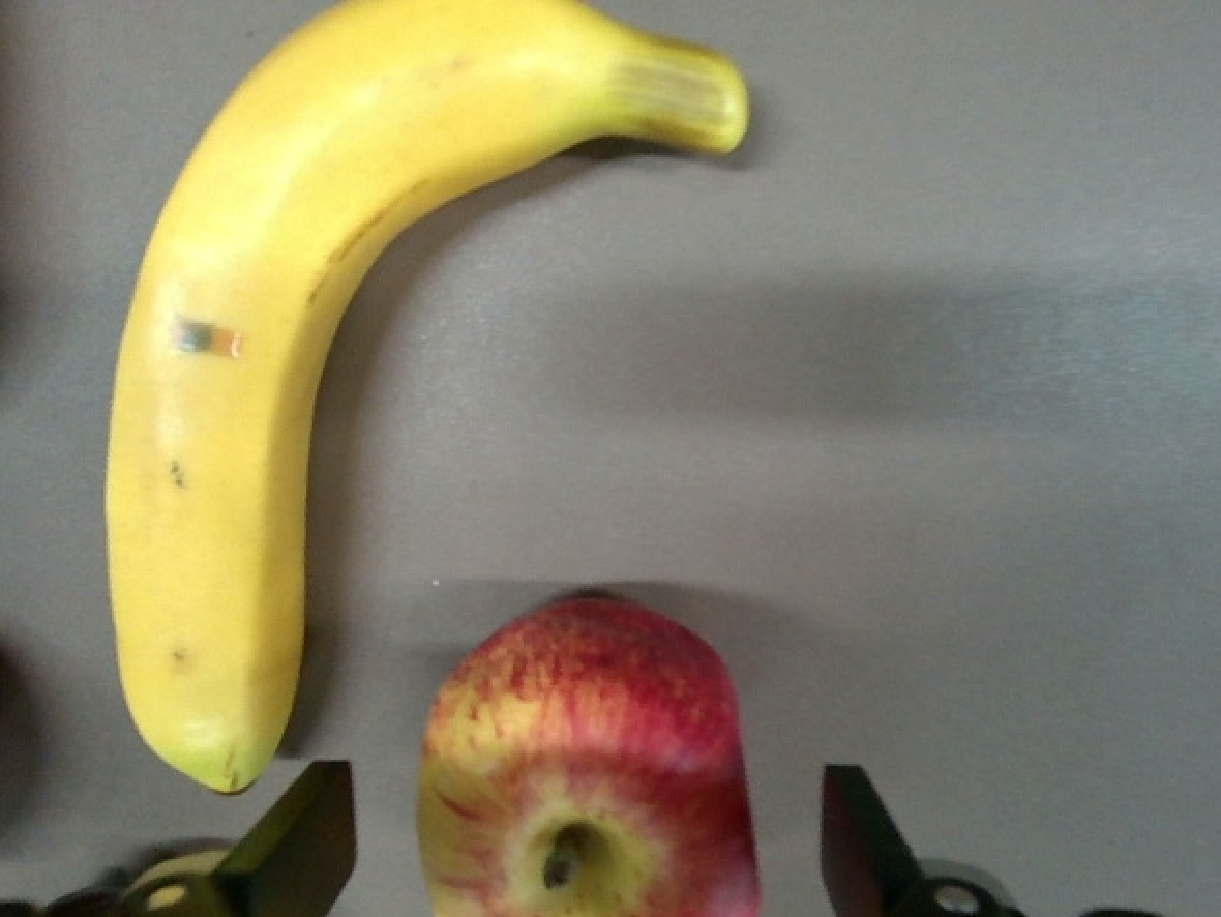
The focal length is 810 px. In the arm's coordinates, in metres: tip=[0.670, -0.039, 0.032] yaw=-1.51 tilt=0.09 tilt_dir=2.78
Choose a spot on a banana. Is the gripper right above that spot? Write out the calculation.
Banana: pixel (309, 344)
Spot straight below the gripper: (587, 809)
Gap right in the image ≈ -0.052 m
Gap up in the image ≈ 0.094 m
Image right, in the arm's axes = (cos(yaw), sin(yaw)) = (cos(-1.51), sin(-1.51)) = (0.061, -0.998)
Image up, in the arm's axes = (-sin(yaw), cos(yaw)) = (0.998, 0.061)
Move = gap right × image right + gap up × image up = -0.052 × (0.061, -0.998) + 0.094 × (0.998, 0.061) = (0.091, 0.058) m
Goal = tip + move = (0.670, -0.039) + (0.091, 0.058) = (0.761, 0.019) m
Distance to move = √(0.091² + 0.058²) = 0.108 m
Lined up (within 0.02 m)? 0.108 ≥ 0.02, so no
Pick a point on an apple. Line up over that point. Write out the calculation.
Apple: pixel (588, 795)
Spot straight below the gripper: (587, 809)
Gap right in the image ≈ 0.003 m
Gap up in the image ≈ 0.018 m
Image right, in the arm's axes = (cos(yaw), sin(yaw)) = (cos(-1.51), sin(-1.51)) = (0.061, -0.998)
Image up, in the arm's axes = (-sin(yaw), cos(yaw)) = (0.998, 0.061)
Move = gap right × image right + gap up × image up = 0.003 × (0.061, -0.998) + 0.018 × (0.998, 0.061) = (0.018, -0.002) m
Goal = tip + move = (0.670, -0.039) + (0.018, -0.002) = (0.688, -0.041) m
Distance to move = √(0.018² + (-0.002)²) = 0.018 m
Already lined up (within 0.02 m)? 0.018 < 0.02, so yes
